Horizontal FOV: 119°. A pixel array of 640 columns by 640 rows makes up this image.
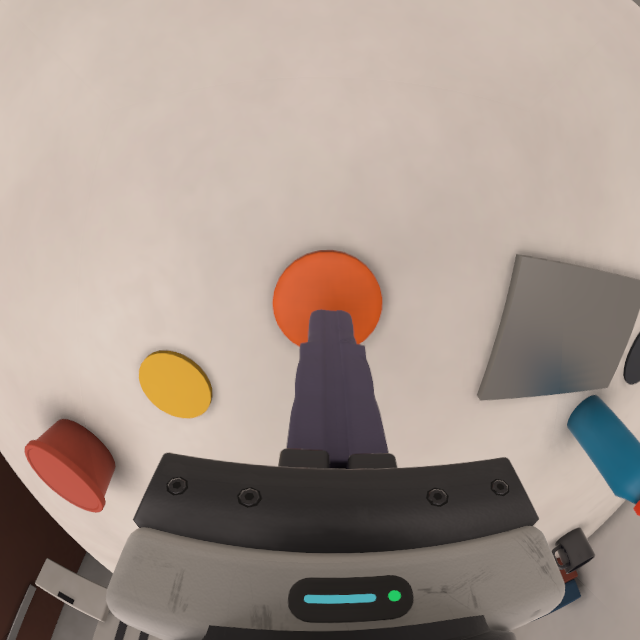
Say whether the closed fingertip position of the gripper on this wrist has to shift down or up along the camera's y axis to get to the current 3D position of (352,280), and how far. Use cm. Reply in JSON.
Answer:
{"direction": "up", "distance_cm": 2.6}

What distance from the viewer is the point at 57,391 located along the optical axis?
0.799 ft

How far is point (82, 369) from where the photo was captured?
0.229m

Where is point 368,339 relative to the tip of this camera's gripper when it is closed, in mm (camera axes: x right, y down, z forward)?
(28, 11, 42)

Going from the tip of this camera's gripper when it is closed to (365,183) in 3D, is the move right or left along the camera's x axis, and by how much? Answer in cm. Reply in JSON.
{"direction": "right", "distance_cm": 2.1}

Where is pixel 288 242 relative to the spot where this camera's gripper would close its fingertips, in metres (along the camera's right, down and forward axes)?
(-0.025, -0.049, 0.015)

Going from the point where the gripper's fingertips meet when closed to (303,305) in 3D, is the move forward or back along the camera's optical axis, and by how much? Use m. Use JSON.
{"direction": "forward", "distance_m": 0.024}

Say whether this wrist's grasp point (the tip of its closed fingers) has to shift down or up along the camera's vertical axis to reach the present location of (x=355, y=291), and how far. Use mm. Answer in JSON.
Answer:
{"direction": "up", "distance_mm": 20}

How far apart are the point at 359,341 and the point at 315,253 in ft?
0.213

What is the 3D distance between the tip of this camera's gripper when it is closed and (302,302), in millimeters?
31

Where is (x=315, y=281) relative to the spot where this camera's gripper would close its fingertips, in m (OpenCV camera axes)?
(-0.008, -0.025, 0.017)

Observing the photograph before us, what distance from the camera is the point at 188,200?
6.74 inches

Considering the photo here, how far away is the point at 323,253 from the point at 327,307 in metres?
0.034

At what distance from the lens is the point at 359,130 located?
0.154 metres

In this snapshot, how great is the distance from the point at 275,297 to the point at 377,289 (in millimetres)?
63

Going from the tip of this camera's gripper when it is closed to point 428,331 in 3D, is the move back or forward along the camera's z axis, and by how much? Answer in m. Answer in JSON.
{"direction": "forward", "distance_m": 0.039}

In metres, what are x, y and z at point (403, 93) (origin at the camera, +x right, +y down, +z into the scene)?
(0.049, -0.133, 0.143)

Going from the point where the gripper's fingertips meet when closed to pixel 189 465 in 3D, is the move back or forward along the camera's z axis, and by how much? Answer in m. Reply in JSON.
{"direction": "back", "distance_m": 0.111}

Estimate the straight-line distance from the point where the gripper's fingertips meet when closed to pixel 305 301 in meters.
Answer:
0.030

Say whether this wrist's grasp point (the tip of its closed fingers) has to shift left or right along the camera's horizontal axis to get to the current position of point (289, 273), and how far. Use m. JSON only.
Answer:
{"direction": "left", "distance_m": 0.024}
